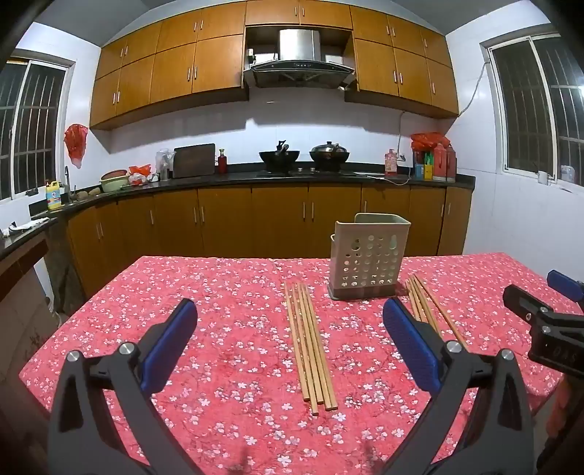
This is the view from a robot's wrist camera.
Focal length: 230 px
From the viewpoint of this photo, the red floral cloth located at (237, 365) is 25 cm away.
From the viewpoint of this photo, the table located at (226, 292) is 41 cm away.
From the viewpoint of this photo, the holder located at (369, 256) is 36 cm away.
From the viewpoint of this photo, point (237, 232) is 155 cm away.
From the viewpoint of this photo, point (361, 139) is 192 cm away.
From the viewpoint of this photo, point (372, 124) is 188 cm away.
